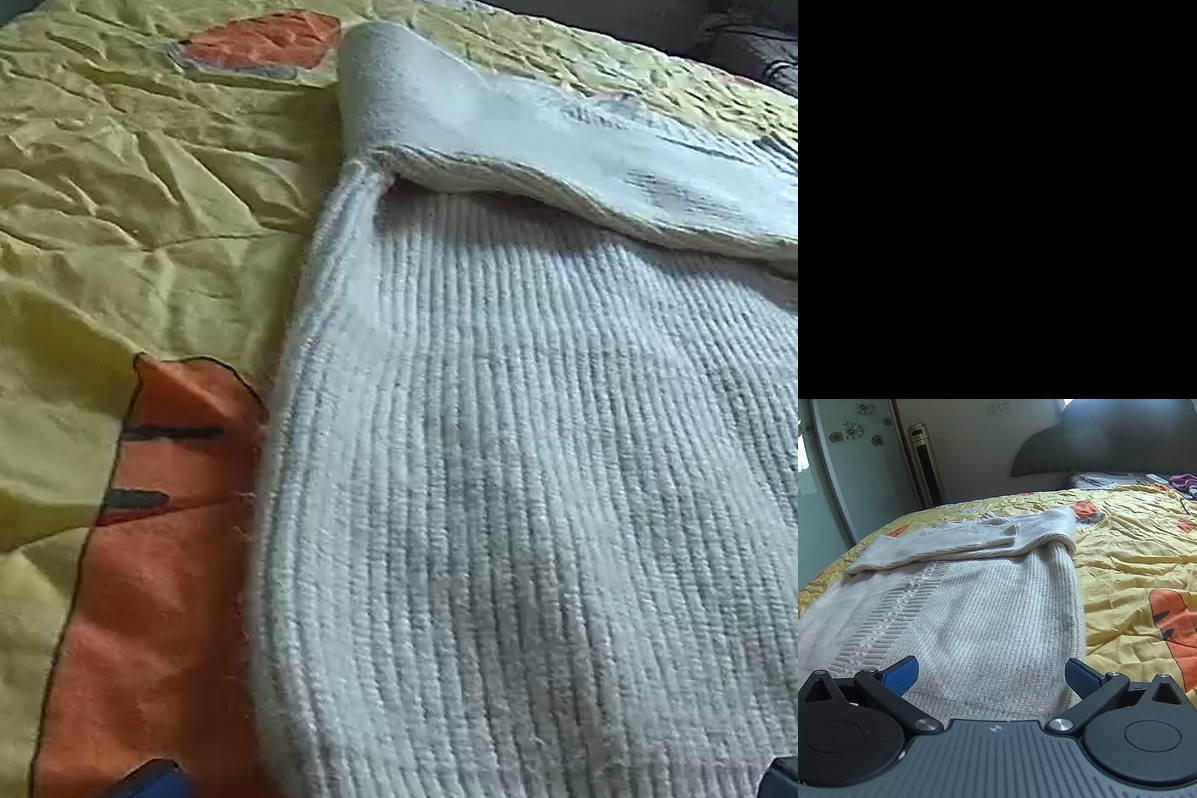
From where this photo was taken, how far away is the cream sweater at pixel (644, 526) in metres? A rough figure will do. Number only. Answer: 0.22
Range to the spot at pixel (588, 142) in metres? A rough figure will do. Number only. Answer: 0.43
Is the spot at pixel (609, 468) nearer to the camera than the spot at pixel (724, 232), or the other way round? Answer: spot at pixel (609, 468)
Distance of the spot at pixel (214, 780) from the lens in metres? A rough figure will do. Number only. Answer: 0.15
